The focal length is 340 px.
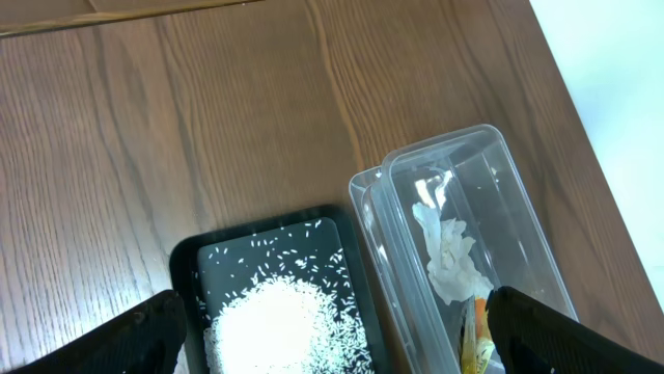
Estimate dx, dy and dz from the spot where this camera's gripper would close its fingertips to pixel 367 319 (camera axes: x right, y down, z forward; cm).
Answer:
(3.9, 11.6, 28.7)

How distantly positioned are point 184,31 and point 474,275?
0.458m

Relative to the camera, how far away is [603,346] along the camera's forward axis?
0.061 meters

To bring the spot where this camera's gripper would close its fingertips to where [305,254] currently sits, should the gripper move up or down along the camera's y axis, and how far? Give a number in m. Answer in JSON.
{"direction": "down", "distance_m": 0.042}

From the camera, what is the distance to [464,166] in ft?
1.326

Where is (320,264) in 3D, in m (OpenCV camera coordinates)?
(-0.016, 0.088, 0.388)

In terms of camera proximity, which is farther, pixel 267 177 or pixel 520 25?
pixel 520 25

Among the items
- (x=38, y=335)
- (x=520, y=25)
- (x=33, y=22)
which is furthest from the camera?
(x=520, y=25)

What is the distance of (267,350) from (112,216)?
0.727ft

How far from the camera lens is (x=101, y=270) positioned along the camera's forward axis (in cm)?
35.1

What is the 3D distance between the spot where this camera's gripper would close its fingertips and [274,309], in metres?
0.299

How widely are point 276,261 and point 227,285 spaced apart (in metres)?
0.058

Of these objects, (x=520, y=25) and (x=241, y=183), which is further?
(x=520, y=25)

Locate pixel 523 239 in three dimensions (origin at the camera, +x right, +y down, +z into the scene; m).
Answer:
(0.200, 0.055, 0.355)

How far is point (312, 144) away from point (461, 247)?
0.214 m

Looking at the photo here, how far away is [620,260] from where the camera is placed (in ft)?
1.531

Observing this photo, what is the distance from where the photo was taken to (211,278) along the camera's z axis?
1.197 ft

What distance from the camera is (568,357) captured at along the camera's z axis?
0.206 feet

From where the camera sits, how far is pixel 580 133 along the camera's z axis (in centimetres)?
49.7

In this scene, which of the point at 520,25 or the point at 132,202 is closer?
the point at 132,202

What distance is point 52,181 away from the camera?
36.0 centimetres

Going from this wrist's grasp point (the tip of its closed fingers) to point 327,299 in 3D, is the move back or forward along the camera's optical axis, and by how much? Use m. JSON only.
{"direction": "forward", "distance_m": 0.286}

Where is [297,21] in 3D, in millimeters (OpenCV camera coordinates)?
(-50, -223, 449)

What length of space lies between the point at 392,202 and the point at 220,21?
32.3 cm

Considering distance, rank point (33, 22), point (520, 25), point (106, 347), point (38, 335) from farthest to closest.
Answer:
point (520, 25), point (33, 22), point (38, 335), point (106, 347)

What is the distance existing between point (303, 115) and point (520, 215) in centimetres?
27.2

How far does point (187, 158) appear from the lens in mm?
389
